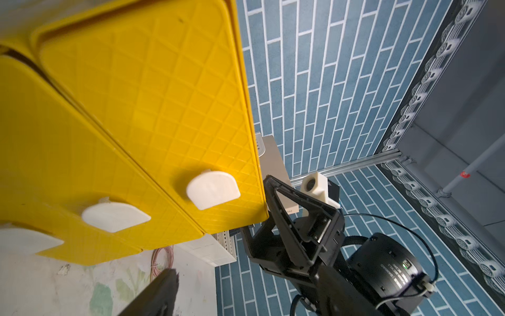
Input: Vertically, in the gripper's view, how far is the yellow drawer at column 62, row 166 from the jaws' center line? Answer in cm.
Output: Shift 4.6 centimeters up to line up.
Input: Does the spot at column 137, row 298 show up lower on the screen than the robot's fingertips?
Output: Yep.
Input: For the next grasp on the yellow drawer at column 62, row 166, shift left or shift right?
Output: The yellow drawer at column 62, row 166? left.
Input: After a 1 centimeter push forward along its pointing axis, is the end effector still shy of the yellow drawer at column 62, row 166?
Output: Yep
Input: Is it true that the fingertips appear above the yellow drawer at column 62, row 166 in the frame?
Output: Nope.
